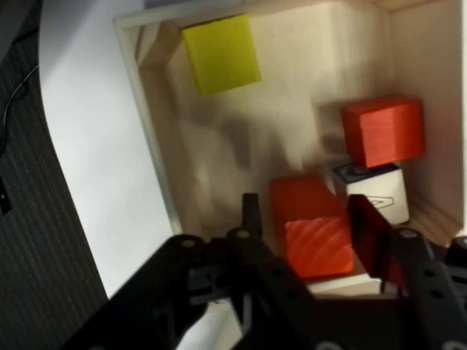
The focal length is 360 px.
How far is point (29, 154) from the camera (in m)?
1.01
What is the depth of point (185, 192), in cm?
17.9
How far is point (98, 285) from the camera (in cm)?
115.4
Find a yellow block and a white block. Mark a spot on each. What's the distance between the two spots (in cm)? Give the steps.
Yellow block: pixel (223, 56), depth ~ 16.0 cm
White block: pixel (379, 194), depth ~ 18.5 cm
Difference in the image plane ~ 10.2 cm
Depth difference = 18.5 - 16.0 = 2.5 cm
Total distance = sqrt(difference in the image plane**2 + depth difference**2) = sqrt(10.2**2 + 2.5**2) = 10.5 cm
